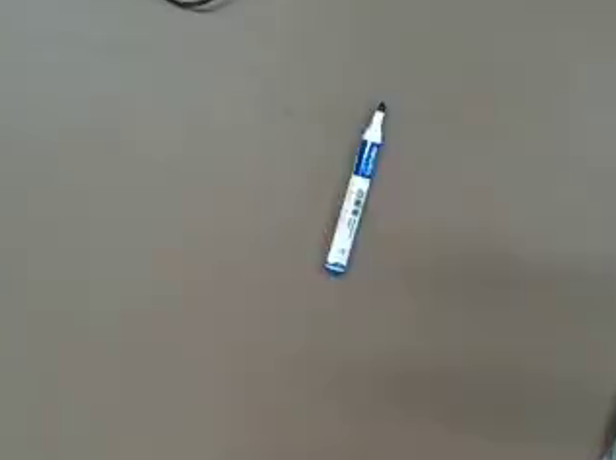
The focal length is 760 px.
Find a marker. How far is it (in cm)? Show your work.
Pixel: (370, 144)
Edge pixels: (333, 274), (383, 103)
Size in the image = √((383 − 333)² + (274 − 103)²) = 178 px
True size ≈ 13.8 cm
Distance from the camera = focal length × true size / size in the image = 760 × 13.8 / 178 = 58.9 cm
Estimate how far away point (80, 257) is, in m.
0.60
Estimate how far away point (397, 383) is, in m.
0.63
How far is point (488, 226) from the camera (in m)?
0.60
